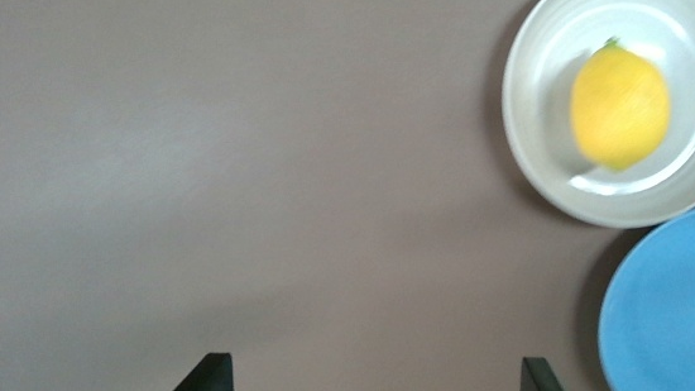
Q: If you ran np.fliplr on the photo, which side would the lemon appear on, right or left?
A: left
Q: If the lemon slid a bit rightward in the camera's view, would the room between it and the gripper become larger or smaller?
A: larger
